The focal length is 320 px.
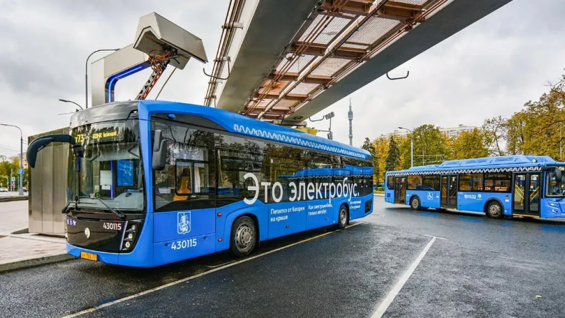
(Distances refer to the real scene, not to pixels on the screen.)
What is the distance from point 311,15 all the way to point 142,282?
5636 millimetres

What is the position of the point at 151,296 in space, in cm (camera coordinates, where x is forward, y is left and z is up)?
(488, 201, -211)

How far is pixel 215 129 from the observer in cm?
673

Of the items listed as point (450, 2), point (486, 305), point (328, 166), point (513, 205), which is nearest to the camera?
point (486, 305)

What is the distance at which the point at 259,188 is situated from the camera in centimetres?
784

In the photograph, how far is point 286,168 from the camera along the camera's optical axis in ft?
29.2

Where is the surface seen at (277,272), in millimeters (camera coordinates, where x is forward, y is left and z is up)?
(6195, 106, -2215)

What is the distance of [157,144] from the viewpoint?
5277mm

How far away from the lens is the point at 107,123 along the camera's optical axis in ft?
18.4

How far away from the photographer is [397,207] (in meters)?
22.9

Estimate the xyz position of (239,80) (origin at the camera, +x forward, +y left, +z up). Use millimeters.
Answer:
(9289, 1247, 2301)

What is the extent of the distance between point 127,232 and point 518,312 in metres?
5.96

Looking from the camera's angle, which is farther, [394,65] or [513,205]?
[513,205]

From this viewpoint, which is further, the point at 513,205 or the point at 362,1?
the point at 513,205

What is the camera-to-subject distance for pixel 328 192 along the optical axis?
1090 centimetres

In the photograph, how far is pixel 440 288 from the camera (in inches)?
212

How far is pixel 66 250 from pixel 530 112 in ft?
140

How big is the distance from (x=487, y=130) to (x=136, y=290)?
48987 mm

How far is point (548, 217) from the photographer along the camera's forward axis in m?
15.1

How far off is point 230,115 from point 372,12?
3.59 m

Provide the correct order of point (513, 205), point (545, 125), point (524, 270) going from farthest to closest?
1. point (545, 125)
2. point (513, 205)
3. point (524, 270)

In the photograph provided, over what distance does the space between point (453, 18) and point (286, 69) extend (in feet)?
13.7

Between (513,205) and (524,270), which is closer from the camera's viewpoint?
(524,270)
